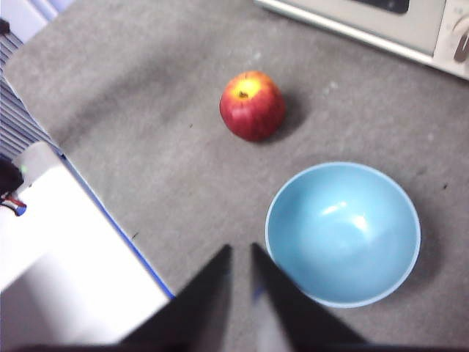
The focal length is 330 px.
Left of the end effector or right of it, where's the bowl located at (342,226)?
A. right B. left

A.

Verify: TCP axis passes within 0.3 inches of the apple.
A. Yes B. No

B.

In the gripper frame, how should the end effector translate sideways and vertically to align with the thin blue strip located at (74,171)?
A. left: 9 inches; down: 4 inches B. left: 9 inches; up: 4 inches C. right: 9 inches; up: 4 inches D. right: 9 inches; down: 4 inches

A.

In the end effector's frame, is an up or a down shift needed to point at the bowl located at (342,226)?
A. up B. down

B.

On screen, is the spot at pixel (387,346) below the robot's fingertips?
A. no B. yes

B.

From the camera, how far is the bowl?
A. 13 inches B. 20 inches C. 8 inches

A.

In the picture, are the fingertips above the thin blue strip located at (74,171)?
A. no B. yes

A.

